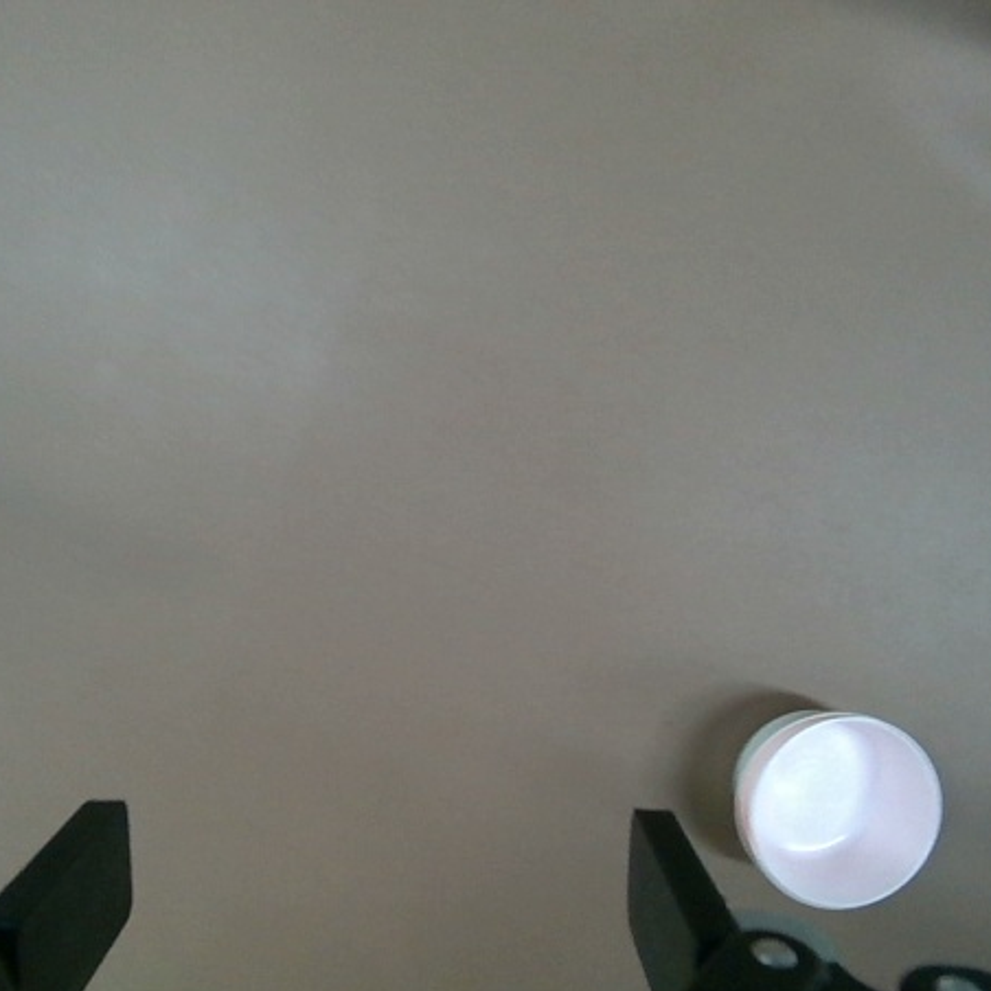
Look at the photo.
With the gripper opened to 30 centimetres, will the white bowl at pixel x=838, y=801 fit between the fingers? Yes.
